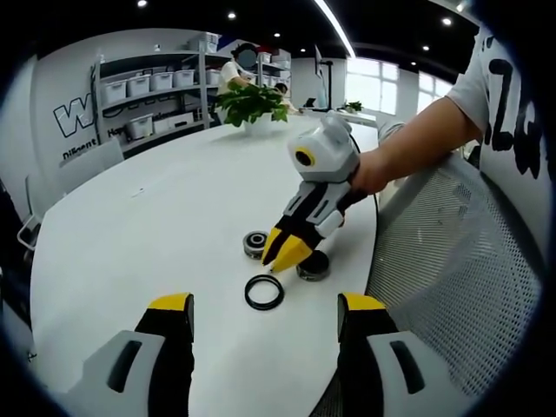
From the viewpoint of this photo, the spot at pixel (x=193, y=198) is 39 centimetres away.
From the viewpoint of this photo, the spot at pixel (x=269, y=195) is 39 centimetres away.
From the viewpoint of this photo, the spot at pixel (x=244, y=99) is 73 centimetres away.
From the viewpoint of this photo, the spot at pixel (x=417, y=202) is 25 centimetres away.
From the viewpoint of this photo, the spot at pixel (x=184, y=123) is 225 centimetres away.
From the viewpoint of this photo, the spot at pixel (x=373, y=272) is 25 centimetres away.
